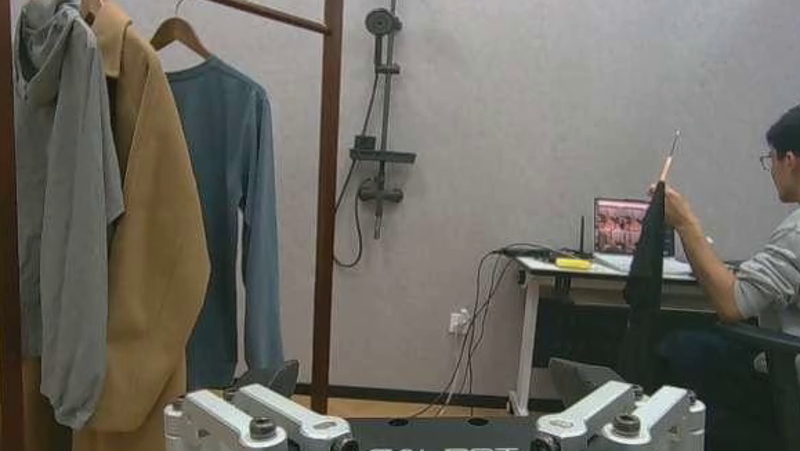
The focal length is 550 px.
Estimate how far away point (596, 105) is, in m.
2.318
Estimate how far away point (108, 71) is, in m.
0.917
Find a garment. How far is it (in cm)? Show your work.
Position in the image: (648, 271)
Edges: (627, 282), (661, 285)
Size in the image = √((661 - 627)² + (285 - 282)²) = 34 px
Actual size ≈ 8.0 cm
Distance from the camera = focal length × actual size / size in the image = 550 × 8.0 / 34 = 129.4 cm
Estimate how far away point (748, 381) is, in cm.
147.5
